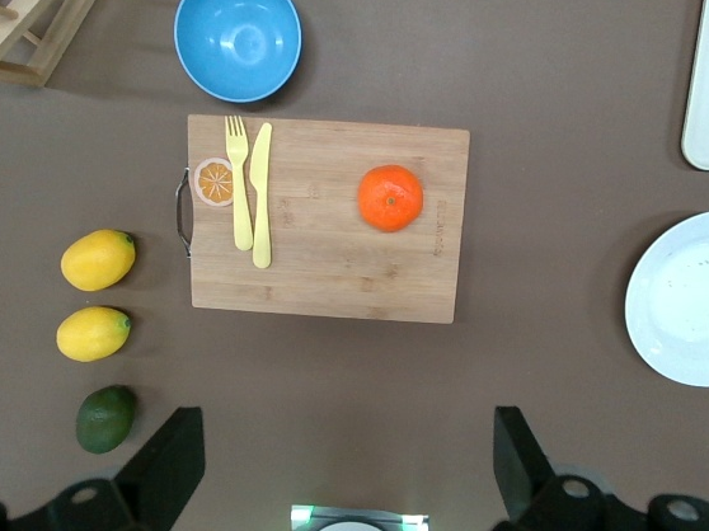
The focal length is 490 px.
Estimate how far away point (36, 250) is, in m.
0.621
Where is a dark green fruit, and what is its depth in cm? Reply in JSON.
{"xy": [107, 418], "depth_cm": 60.8}
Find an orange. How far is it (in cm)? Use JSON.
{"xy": [390, 198], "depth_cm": 53.0}
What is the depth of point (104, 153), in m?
0.595
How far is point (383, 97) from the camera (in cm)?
57.9
